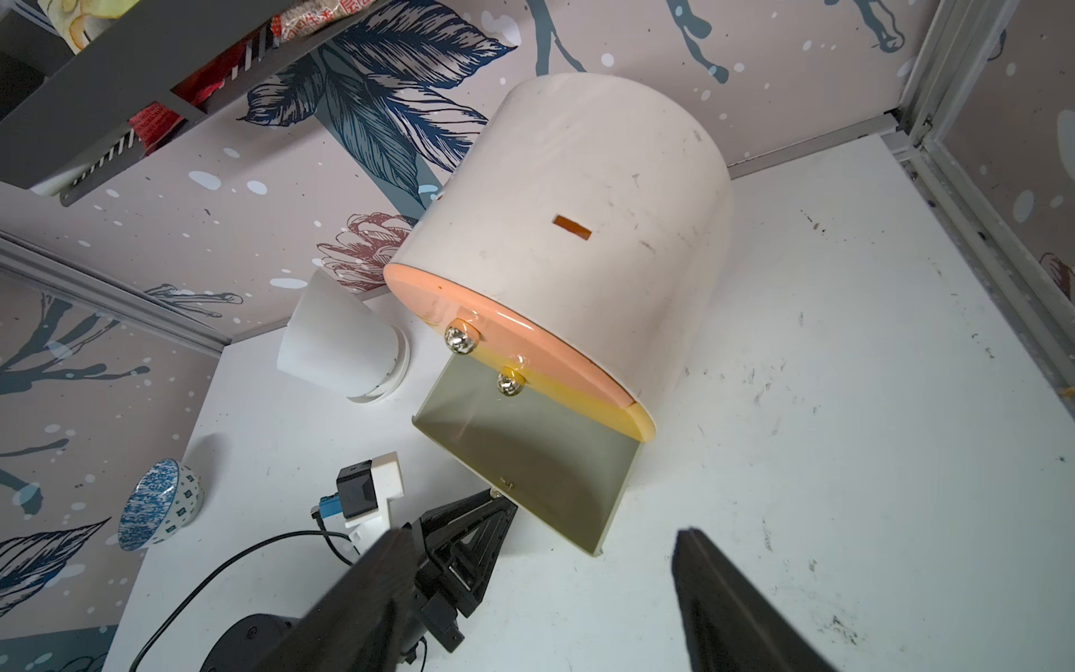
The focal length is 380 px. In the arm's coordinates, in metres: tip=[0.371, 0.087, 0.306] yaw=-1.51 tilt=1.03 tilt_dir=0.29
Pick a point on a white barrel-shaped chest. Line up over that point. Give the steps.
White barrel-shaped chest: pixel (580, 204)
Where the gripper would land: (662, 560)
Error right in the picture ≈ 0.004 m
Error up in the picture ≈ 0.162 m
Picture right, in the arm's axes = (cos(yaw), sin(yaw)) = (cos(-1.51), sin(-1.51)) = (0.061, -0.998)
Picture up, in the arm's axes = (-sin(yaw), cos(yaw)) = (0.998, 0.061)
Move = error right × picture right + error up × picture up = 0.004 × (0.061, -0.998) + 0.162 × (0.998, 0.061) = (0.162, 0.006) m
Goal = tip + move = (0.371, 0.087) + (0.162, 0.006) = (0.533, 0.093) m
Distance to move = √(0.162² + 0.006²) = 0.162 m
Lined up to begin with (within 0.02 m)? 0.162 ≥ 0.02, so no
